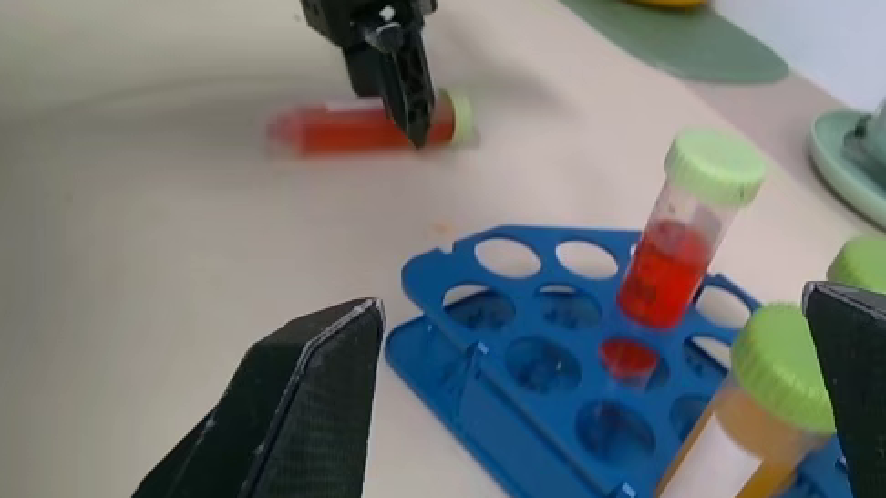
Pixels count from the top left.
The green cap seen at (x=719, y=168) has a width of 3.3 cm.
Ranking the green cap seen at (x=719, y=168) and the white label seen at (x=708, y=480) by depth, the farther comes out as the green cap.
